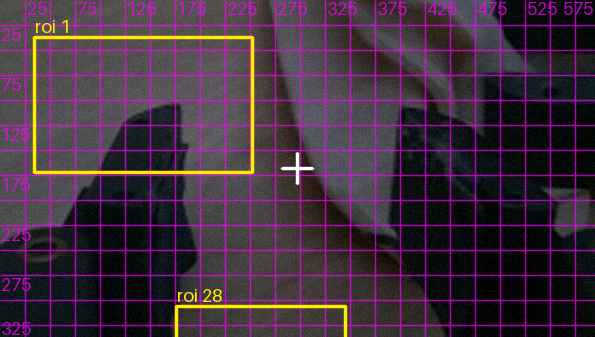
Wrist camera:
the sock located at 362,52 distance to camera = 123 mm
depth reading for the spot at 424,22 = 118 mm
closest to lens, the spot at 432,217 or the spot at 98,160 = The spot at 432,217
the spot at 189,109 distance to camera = 120 mm
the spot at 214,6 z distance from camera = 133 mm
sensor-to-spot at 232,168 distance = 118 mm
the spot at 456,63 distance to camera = 116 mm
